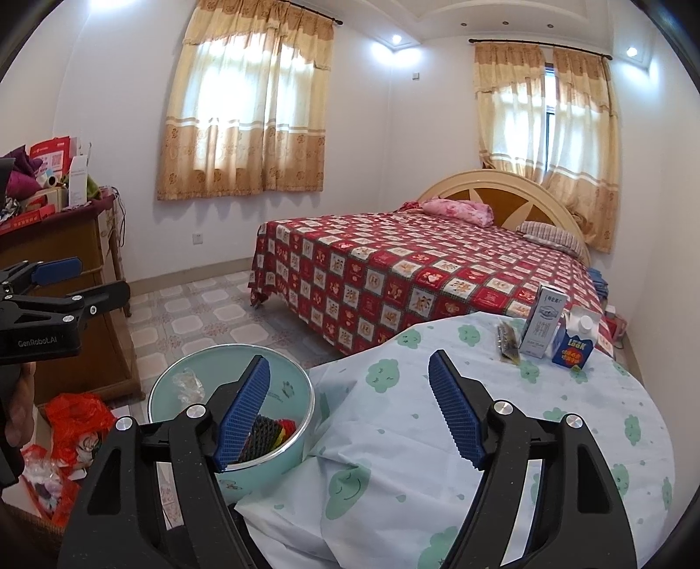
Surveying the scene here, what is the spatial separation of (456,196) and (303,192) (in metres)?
1.58

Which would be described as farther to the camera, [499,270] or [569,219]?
[569,219]

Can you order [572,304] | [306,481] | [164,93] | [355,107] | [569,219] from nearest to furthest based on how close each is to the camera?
[306,481] → [572,304] → [164,93] → [569,219] → [355,107]

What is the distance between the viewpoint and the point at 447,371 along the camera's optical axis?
0.10 m

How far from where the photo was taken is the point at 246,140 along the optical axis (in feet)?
6.16

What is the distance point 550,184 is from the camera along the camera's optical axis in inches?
73.37

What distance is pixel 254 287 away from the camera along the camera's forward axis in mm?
1603

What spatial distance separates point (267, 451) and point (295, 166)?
95.04 inches

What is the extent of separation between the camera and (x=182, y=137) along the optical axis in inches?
59.01

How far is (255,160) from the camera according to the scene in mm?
1973

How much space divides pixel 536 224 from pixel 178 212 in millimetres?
2911

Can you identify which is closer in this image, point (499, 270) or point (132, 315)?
point (499, 270)

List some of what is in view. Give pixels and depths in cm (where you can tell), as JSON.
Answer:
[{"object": "red plastic bag", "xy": [75, 416]}, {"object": "grey-white milk carton", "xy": [545, 326], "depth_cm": 38.9}, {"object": "round table", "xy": [576, 398]}, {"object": "flat dark wrapper", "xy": [508, 342], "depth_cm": 42.3}, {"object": "blue carton", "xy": [573, 346], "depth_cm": 35.7}, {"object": "bin", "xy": [219, 348], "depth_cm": 38.4}]

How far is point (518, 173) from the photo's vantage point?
208.3 cm

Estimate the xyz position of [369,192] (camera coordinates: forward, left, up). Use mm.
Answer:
(3092, -277, 1136)

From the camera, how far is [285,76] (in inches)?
71.85

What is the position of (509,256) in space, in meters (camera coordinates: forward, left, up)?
(1.209, -0.846, 0.161)

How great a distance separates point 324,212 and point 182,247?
58.48 inches
